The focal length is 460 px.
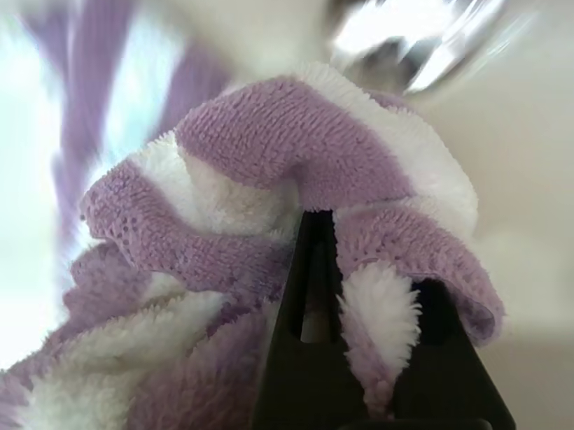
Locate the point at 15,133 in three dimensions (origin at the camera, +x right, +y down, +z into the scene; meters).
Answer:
(-0.132, -0.040, 0.228)

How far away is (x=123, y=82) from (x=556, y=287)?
0.743ft

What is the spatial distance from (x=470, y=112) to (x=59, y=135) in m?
0.195

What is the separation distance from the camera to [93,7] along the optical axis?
8.20 inches

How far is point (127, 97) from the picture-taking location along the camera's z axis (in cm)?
21.9

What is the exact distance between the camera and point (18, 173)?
0.763ft

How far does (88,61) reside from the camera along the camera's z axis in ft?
0.713

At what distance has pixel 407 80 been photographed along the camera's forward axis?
20.1 centimetres

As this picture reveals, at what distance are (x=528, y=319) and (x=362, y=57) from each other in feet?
0.481

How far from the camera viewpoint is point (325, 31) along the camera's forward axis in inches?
7.90

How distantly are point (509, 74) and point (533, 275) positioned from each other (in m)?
0.094

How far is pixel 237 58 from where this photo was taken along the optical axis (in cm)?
21.1

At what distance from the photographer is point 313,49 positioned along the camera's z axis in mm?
203

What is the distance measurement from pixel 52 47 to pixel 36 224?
8.8 centimetres

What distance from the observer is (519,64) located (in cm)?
19.0

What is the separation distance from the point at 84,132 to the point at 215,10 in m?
0.087

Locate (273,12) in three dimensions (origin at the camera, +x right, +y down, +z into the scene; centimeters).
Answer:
(-0.6, -8.9, 20.3)

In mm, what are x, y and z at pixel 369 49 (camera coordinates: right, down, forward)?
(36, -73, 200)
